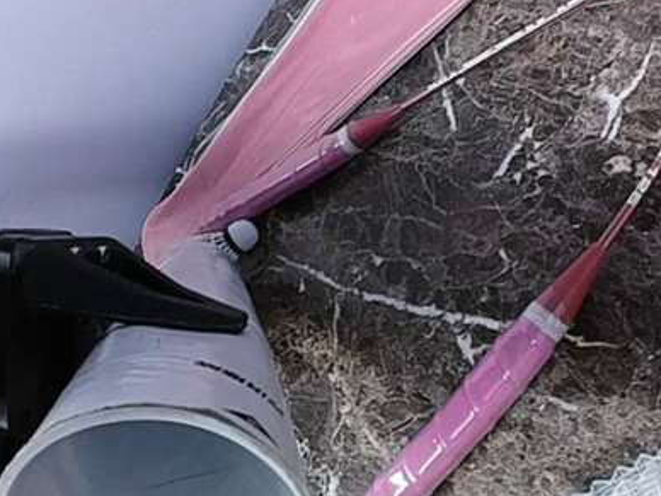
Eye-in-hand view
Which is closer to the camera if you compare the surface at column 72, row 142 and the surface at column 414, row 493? The surface at column 414, row 493 is the nearer one.
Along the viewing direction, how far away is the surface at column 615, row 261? The surface at column 615, row 261 sits about 271 mm away.
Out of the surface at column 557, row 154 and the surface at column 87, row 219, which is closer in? The surface at column 557, row 154 sits closer.
